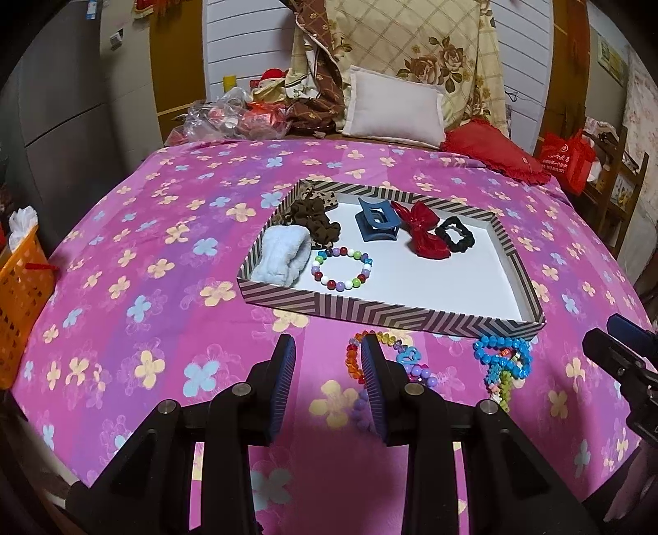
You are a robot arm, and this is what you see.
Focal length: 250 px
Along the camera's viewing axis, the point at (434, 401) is 69 mm out.
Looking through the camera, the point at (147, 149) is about 1096 mm away.
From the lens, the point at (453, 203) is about 355 mm away.
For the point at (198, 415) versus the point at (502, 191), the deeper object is the point at (502, 191).
